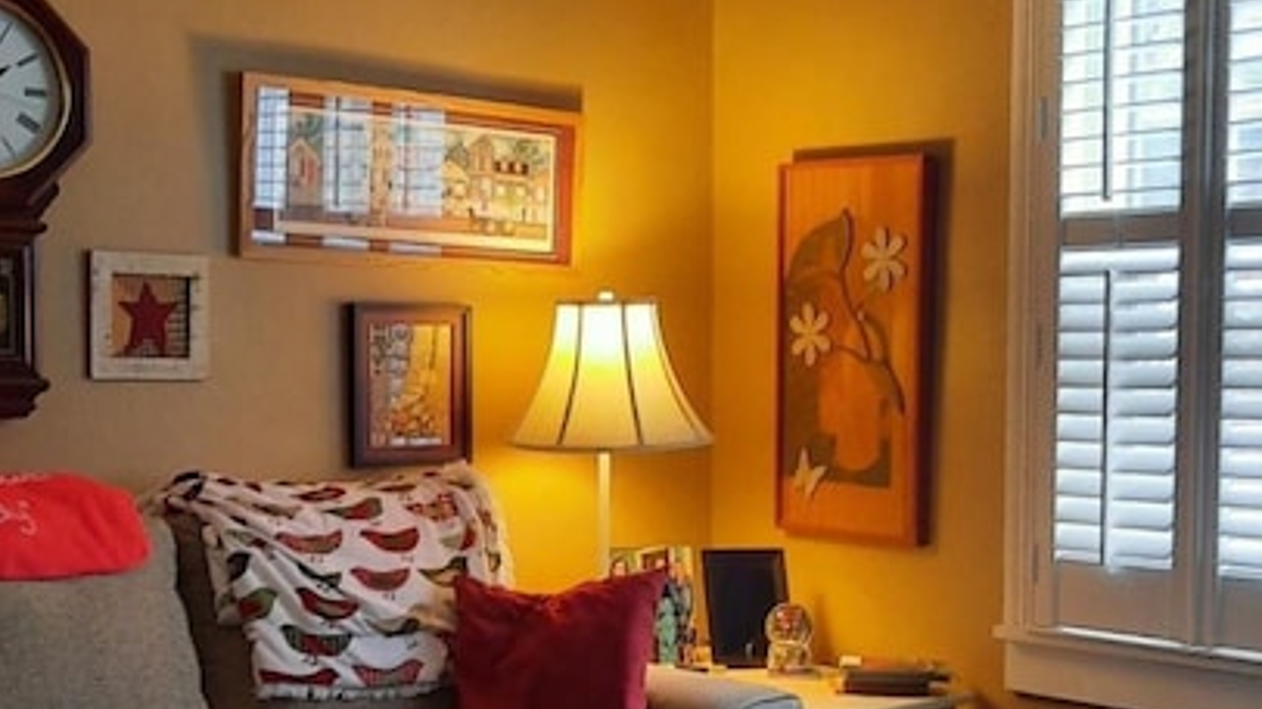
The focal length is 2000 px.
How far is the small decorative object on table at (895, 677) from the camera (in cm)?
386.3
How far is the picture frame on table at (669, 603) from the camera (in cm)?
409.4
